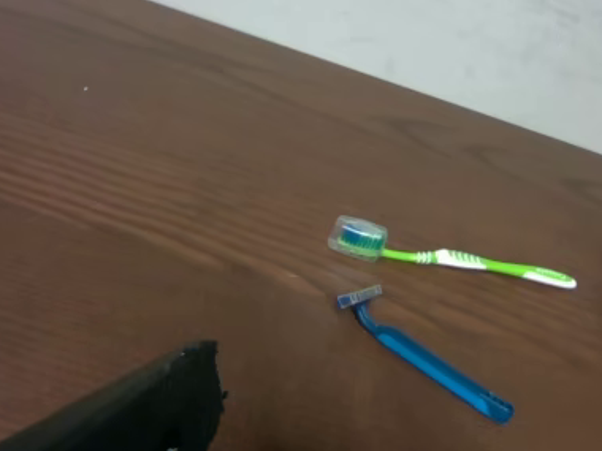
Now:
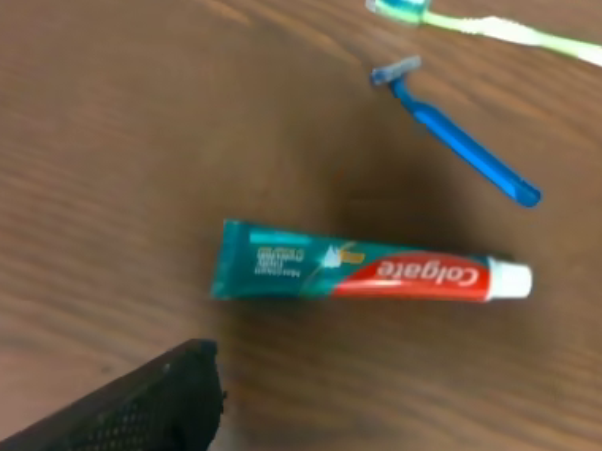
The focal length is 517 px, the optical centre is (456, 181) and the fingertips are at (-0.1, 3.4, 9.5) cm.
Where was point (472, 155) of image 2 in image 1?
[440, 374]
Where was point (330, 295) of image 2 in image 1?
out of view
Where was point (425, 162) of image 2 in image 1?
[393, 386]
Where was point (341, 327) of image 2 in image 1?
out of view
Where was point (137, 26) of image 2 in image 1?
[109, 272]
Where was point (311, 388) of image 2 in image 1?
out of view
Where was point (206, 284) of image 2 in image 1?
out of view
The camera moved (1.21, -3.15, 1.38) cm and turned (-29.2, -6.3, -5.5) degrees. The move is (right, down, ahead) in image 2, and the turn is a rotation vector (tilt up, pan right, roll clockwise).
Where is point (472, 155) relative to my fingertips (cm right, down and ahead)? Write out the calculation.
Match in image 1: (440, 374)
Lens distortion: small
Without the rotation = (440, 374) rotated by (29.2, 6.3, 5.5) degrees = (492, 102)
Disparity in y = 102 - 155 = -53 px
Pixels from centre = 102 - 181 = -79 px
Depth = (focal length * move down - pixels from centre * move ahead) / disparity = (517 * (-3.15) - (-79) * 1.38) / (-53) = (-1628.55 - (-109.02)) / (-53) = -1519.53 / (-53) = 28.7 cm
Right of the camera = (x - centre x) * depth / focal length = (472 - 456) * 28.7 / 517 = 0.9 cm
Down from the camera = (y - centre y) * depth / focal length = (155 - 181) * 28.7 / 517 = -1.4 cm
From the fingertips = (right, down, depth) - fingertips = (0.9, -1.4, 28.7) - (-0.1, 3.4, 9.5) = (1.0, -4.8, 19.2) cm
Would closing now pinch that exact spot? no
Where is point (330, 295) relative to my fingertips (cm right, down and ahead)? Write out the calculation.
Match in image 1: out of view, so can't triangulate
Estimated depth: about 23.1 cm
Right of the camera = (x - centre x) * depth / focal length = (330 - 456) * 23.1 / 517 = -5.6 cm
Down from the camera = (y - centre y) * depth / focal length = (295 - 181) * 23.1 / 517 = 5.1 cm
From the fingertips = (right, down, depth) - fingertips = (-5.6, 5.1, 23.1) - (-0.1, 3.4, 9.5) = (-5.5, 1.7, 13.6) cm
Would closing now pinch that exact spot? no
